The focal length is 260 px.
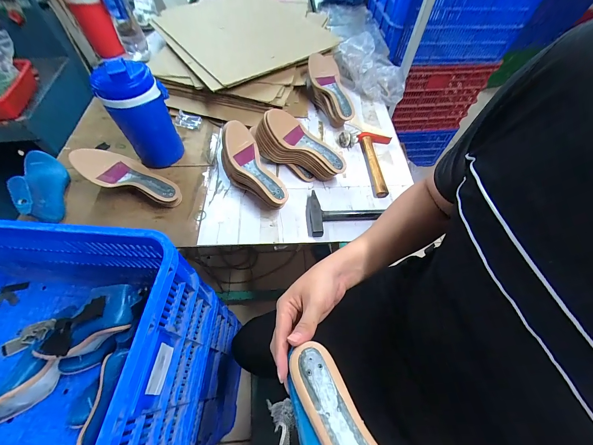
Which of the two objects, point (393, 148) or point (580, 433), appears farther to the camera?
point (393, 148)

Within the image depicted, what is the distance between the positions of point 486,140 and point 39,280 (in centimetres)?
105.3

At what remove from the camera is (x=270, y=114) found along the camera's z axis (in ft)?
1.99

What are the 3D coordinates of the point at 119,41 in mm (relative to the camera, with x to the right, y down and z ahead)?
(-716, -732, 1035)

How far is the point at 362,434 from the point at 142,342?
0.32m

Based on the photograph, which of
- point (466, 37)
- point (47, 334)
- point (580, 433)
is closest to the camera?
point (580, 433)

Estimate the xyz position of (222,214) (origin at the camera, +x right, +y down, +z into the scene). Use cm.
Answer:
(-18.3, -2.1, 63.5)

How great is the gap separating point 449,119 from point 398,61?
621mm

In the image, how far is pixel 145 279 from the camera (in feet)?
2.08

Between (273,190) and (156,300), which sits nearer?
(156,300)

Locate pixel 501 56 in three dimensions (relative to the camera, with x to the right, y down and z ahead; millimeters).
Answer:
(1033, -837, 1293)

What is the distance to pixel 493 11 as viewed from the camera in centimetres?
109.9

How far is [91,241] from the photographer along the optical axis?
48.3 centimetres

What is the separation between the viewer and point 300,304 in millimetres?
344

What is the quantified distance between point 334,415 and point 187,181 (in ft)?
2.08

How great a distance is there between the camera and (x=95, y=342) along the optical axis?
545mm

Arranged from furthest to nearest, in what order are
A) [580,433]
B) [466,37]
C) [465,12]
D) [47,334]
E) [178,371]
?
1. [466,37]
2. [465,12]
3. [47,334]
4. [178,371]
5. [580,433]

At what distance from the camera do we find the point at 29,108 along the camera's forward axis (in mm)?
807

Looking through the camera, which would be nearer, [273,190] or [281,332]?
[281,332]

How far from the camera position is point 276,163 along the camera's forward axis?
0.71 m

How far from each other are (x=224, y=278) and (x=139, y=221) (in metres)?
0.78

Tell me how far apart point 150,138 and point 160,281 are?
426 millimetres

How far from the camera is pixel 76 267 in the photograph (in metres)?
0.60
